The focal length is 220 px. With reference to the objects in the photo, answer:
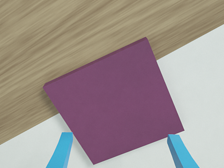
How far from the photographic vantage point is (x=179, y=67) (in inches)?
7.18

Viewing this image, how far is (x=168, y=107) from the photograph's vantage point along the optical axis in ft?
0.61

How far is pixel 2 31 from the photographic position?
165 mm

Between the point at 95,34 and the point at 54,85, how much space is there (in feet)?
0.17

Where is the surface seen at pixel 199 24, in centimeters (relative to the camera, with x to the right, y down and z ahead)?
(6.8, -4.6, 16.8)

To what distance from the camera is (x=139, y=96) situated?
0.597ft

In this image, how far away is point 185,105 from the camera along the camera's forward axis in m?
0.20

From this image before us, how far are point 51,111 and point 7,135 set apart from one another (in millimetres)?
52

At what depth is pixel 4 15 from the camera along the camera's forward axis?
0.526 feet

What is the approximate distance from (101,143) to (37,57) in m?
0.10

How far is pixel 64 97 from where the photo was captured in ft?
0.59

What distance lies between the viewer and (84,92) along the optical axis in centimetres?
17.9

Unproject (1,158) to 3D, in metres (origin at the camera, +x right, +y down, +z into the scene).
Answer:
(-0.112, 0.075, 0.216)

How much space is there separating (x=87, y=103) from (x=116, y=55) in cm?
4.9

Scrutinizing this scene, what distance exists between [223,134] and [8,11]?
0.716 ft

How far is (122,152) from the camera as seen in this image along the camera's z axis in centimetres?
20.6

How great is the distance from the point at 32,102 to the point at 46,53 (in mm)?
48

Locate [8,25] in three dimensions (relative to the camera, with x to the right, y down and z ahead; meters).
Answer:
(-0.080, -0.045, 0.163)
